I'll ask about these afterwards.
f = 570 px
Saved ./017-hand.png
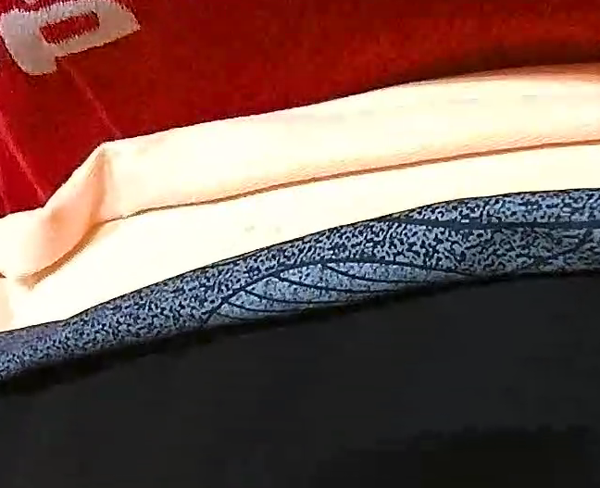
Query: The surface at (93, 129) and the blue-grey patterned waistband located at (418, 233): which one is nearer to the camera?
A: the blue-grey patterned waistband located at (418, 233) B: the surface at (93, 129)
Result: A: the blue-grey patterned waistband located at (418, 233)
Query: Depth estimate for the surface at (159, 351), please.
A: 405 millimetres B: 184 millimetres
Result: B: 184 millimetres
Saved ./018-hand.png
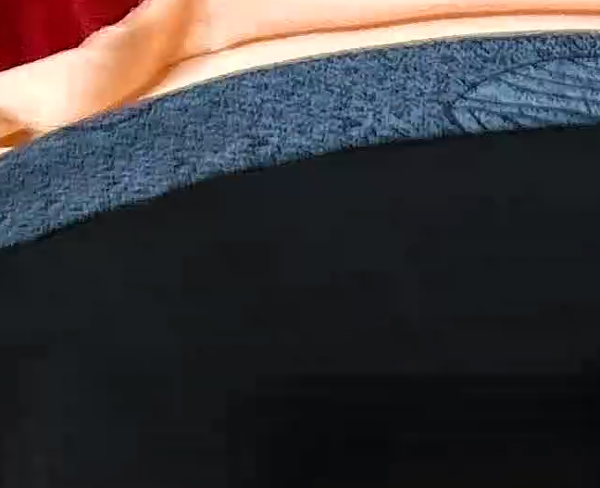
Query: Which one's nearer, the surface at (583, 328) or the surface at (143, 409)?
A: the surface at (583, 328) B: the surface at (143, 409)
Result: A: the surface at (583, 328)
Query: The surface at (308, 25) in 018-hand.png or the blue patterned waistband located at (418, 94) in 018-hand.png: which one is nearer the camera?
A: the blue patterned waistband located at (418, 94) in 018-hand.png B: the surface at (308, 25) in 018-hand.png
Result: A: the blue patterned waistband located at (418, 94) in 018-hand.png
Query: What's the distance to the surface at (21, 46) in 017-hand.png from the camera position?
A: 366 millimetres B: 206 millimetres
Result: B: 206 millimetres
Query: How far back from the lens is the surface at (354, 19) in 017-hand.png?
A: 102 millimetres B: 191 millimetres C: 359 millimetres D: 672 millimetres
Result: B: 191 millimetres
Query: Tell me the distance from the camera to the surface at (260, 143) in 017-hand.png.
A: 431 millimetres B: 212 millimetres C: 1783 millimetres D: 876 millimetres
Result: B: 212 millimetres
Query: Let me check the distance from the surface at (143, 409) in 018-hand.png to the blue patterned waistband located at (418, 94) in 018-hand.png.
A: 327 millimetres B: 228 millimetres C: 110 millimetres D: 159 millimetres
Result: C: 110 millimetres
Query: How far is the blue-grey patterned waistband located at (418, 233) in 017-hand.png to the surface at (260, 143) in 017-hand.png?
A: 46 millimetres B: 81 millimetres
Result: B: 81 millimetres
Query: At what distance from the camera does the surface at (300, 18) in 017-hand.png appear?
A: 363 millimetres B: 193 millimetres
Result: B: 193 millimetres
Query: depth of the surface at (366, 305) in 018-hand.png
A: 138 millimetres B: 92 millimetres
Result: A: 138 millimetres
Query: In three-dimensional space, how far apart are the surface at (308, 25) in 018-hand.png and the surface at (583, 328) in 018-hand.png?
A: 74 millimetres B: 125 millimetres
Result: B: 125 millimetres
